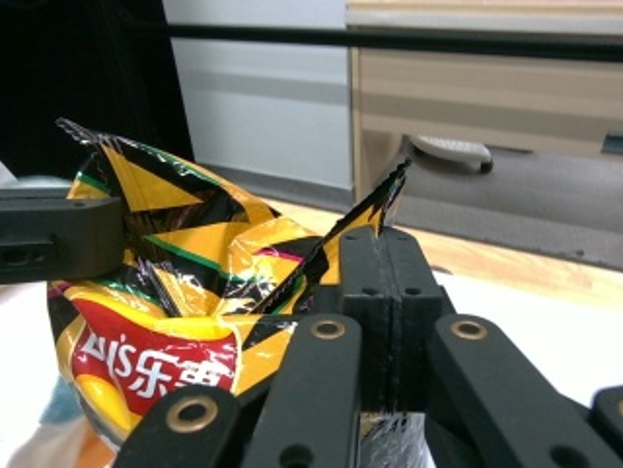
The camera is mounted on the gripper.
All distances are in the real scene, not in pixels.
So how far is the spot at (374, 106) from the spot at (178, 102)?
68 centimeters
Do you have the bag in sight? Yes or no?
Yes
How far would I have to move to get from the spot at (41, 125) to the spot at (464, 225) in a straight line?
148 centimeters
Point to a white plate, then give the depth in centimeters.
No white plate in this image
